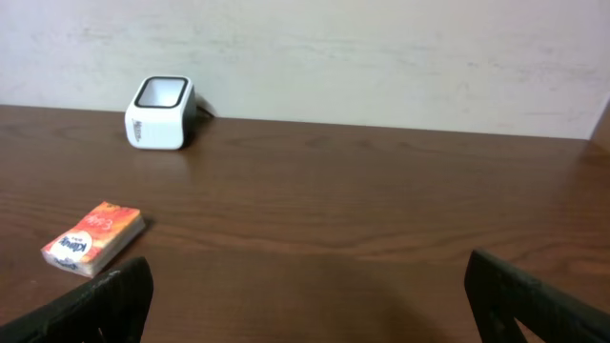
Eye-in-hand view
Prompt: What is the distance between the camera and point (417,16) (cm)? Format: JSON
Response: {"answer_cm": 52.0}

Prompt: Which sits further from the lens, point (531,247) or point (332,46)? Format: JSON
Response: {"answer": "point (332,46)"}

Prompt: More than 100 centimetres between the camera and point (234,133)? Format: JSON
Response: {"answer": false}

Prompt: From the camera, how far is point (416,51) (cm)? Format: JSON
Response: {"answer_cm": 54.8}

